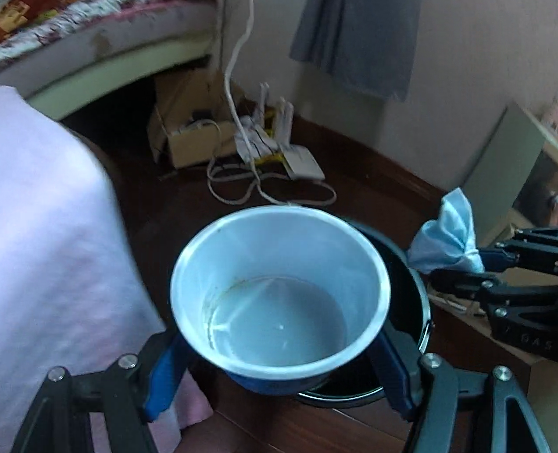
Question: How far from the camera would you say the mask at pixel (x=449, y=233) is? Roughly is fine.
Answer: 0.15m or so.

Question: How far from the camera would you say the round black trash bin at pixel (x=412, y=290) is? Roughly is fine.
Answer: 0.31m or so.

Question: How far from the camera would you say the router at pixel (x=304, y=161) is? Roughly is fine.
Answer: 0.78m or so.

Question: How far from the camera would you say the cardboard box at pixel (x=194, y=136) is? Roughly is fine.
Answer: 0.70m or so.

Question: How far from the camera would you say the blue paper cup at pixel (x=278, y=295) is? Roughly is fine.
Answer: 0.13m or so.

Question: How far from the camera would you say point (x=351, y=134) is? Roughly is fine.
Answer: 0.81m or so.

